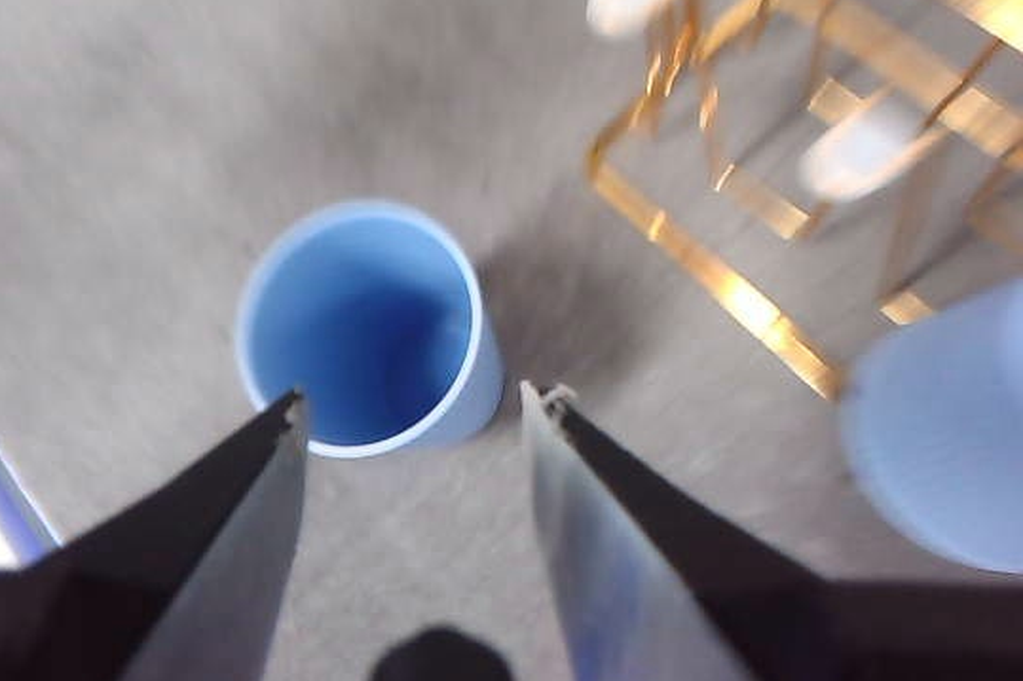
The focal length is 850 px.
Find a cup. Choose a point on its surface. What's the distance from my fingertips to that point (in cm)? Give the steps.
Where the fingertips would meet: pixel (430, 410), depth ≈ 13.4 cm
Cup: pixel (932, 404), depth ≈ 23.4 cm
Ahead = object depth − fingertip depth = 23.4 − 13.4 = 10.0 cm
Right of the fingertips ≈ 13.7 cm
Down from the fingertips ≈ 1.8 cm
Total distance = √(ahead² + right² + down²) = √(10.0² + 13.7² + 1.8²) = 17.1 cm
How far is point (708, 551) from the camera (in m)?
0.09
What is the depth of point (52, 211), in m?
0.44
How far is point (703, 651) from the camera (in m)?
0.07
